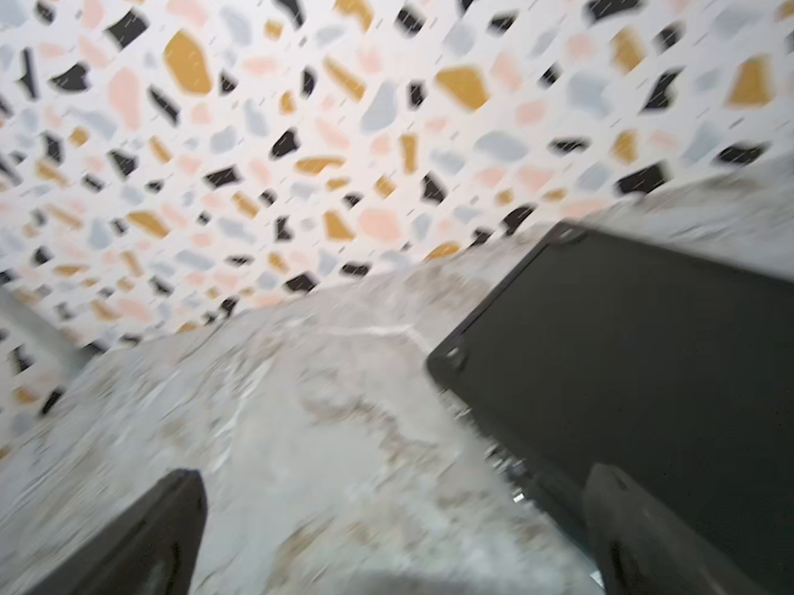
- Depth estimate for the black case at (737, 399), please. Round it. Write numbers in words.
- nine inches
- To grab the black case at (737, 399), do I steer left or right?
- right
